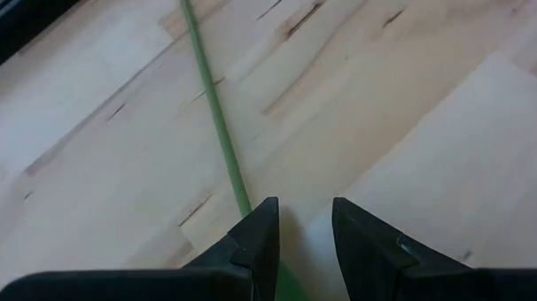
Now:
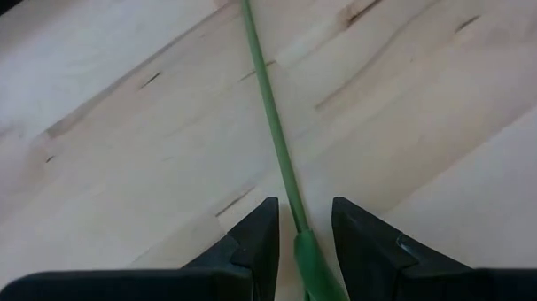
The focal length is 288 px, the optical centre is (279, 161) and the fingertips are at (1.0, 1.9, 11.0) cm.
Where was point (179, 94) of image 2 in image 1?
[142, 119]
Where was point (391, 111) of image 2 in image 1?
[332, 106]
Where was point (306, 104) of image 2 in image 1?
[255, 110]
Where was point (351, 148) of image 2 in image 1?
[298, 145]
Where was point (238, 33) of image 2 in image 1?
[191, 58]
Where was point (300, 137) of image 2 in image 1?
[252, 141]
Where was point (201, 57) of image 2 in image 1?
[160, 85]
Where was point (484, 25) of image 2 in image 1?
[408, 18]
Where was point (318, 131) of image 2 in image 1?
[267, 134]
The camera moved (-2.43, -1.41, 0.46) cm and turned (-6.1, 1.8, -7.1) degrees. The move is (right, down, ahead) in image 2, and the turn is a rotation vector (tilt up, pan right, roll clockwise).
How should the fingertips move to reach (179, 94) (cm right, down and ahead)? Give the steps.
Same point in image 1: (142, 119)
Lens distortion: small
Without the rotation = (142, 119) rotated by (6.1, -1.8, 7.1) degrees = (136, 68)
Shift in x = 136 - 179 = -43 px
Pixels from centre = 136 - 279 = -143 px
Depth = (focal length * move right - pixels from centre * move ahead) / shift = (288 * (-2.43) - (-143) * 0.46) / (-43) = (-699.84 - (-65.78)) / (-43) = -634.06 / (-43) = 14.7 cm
Right of the camera = (x - centre x) * depth / focal length = (179 - 279) * 14.7 / 288 = -5.1 cm
Down from the camera = (y - centre y) * depth / focal length = (94 - 161) * 14.7 / 288 = -3.4 cm
Offset = (right, down, depth) - fingertips = (-5.1, -3.4, 14.7) - (1.0, 1.9, 11.0) = (-6.1, -5.3, 3.7) cm
Is that point where the fingertips would close? no
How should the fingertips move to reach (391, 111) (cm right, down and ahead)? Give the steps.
Same point in image 1: (332, 106)
Lens distortion: small
Without the rotation = (332, 106) rotated by (6.1, -1.8, 7.1) degrees = (332, 81)
Shift in x = 332 - 391 = -59 px
Pixels from centre = 332 - 279 = 53 px
Depth = (focal length * move right - pixels from centre * move ahead) / shift = (288 * (-2.43) - 53 * 0.46) / (-59) = (-699.84 - 24.38) / (-59) = -724.22 / (-59) = 12.3 cm
Right of the camera = (x - centre x) * depth / focal length = (391 - 279) * 12.3 / 288 = 4.8 cm
Down from the camera = (y - centre y) * depth / focal length = (111 - 161) * 12.3 / 288 = -2.1 cm
Offset = (right, down, depth) - fingertips = (4.8, -2.1, 12.3) - (1.0, 1.9, 11.0) = (3.8, -4.0, 1.3) cm
Is that point where the fingertips would close? no
